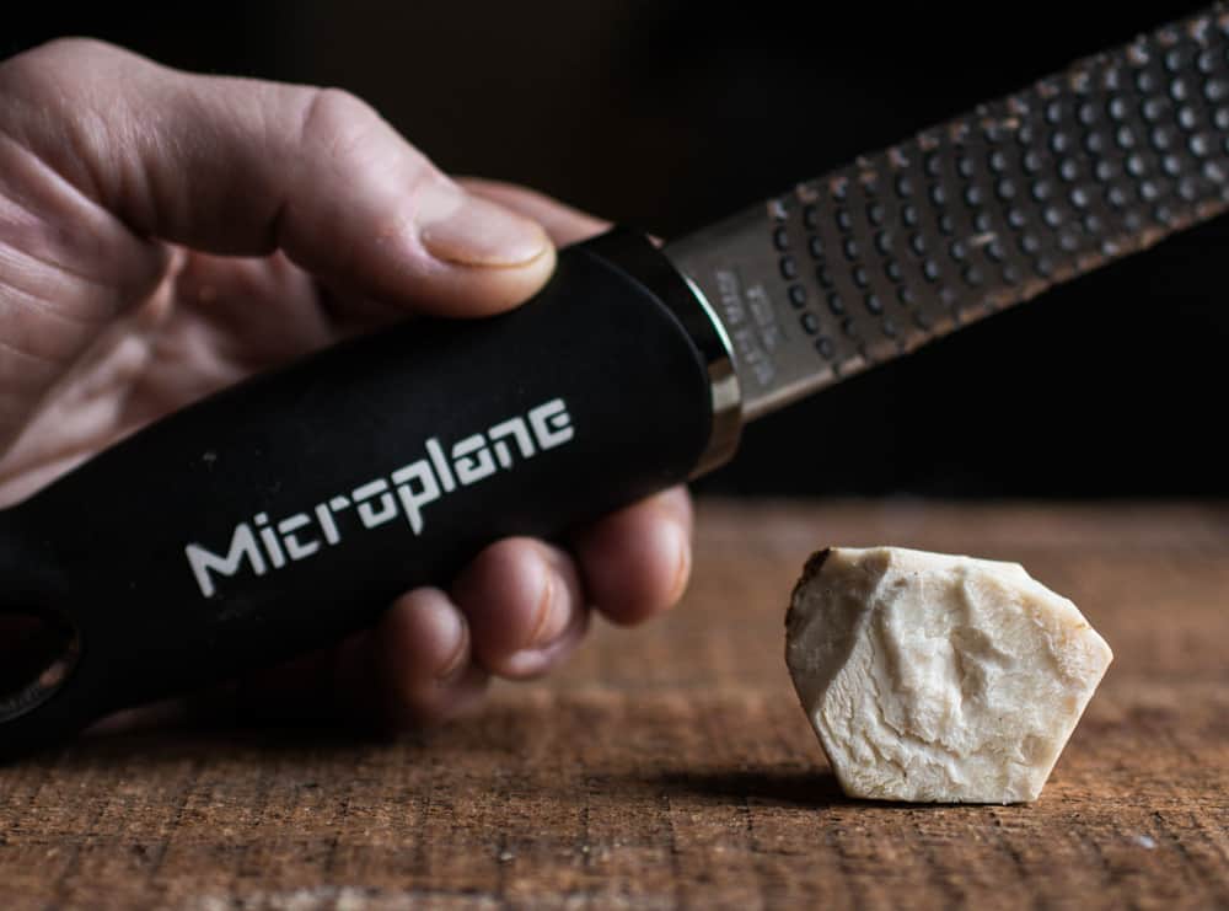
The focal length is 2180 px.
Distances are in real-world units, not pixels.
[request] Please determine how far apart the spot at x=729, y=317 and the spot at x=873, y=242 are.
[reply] Approx. 1.0in.
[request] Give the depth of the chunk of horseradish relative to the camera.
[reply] Approx. 12.1in.
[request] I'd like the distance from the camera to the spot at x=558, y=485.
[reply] Approx. 13.3in.
